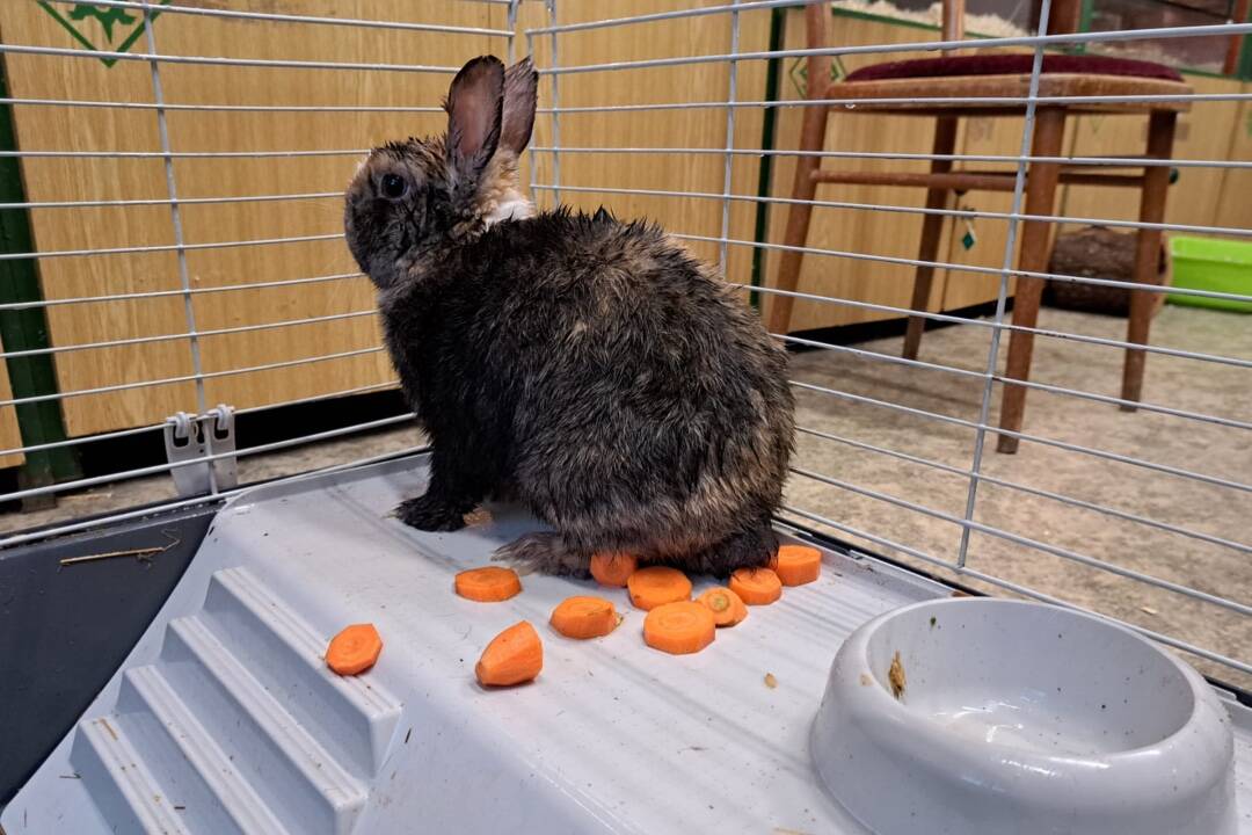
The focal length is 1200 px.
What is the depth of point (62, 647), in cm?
92.4
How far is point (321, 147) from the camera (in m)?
1.261
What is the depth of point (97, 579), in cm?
93.4
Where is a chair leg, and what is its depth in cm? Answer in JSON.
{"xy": [1032, 263], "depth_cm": 132.4}
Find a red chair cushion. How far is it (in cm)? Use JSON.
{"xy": [1012, 67], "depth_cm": 131.3}
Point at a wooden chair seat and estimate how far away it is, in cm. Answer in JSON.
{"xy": [1004, 91], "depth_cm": 123.7}
